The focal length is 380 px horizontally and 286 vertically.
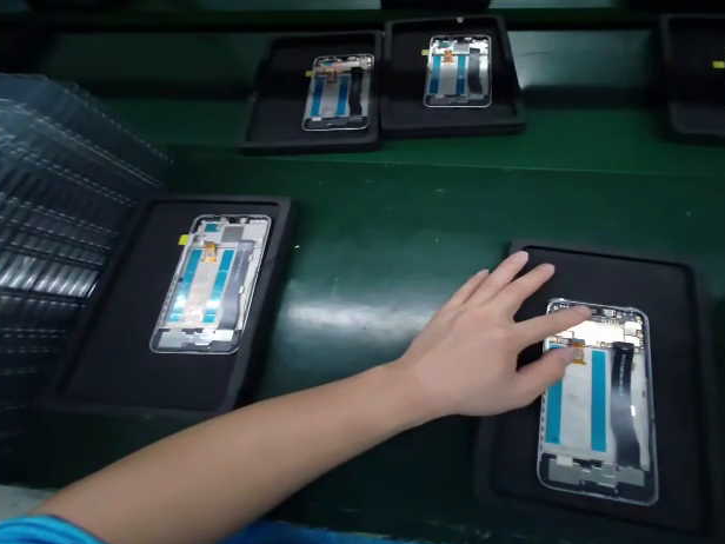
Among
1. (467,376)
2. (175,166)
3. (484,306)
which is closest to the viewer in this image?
(467,376)

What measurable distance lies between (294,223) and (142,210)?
0.510 feet

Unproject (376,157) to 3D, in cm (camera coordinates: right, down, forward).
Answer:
(1.5, -16.1, 38.1)

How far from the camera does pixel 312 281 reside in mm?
359

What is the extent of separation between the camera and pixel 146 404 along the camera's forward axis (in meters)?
0.332

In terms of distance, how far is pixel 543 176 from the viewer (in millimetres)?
341

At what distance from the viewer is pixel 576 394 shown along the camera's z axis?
0.912 ft

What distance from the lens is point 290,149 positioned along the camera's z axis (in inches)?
15.79

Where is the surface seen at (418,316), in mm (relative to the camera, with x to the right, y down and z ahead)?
(50, 50, 330)

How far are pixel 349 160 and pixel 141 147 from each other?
8.17 inches

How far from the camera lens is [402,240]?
0.352m

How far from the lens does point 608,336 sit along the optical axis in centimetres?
28.0

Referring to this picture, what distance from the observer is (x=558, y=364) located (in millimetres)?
269

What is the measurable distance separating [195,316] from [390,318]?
0.167m

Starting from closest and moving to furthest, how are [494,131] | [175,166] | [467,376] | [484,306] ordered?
[467,376] → [484,306] → [494,131] → [175,166]

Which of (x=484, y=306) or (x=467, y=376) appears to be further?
(x=484, y=306)

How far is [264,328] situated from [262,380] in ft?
0.183

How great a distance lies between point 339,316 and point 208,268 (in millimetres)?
135

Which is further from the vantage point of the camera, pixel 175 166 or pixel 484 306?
pixel 175 166

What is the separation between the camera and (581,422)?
27.4cm

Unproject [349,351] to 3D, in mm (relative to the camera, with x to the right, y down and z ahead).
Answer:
(-9, 85, 334)

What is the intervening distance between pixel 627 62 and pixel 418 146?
318 millimetres
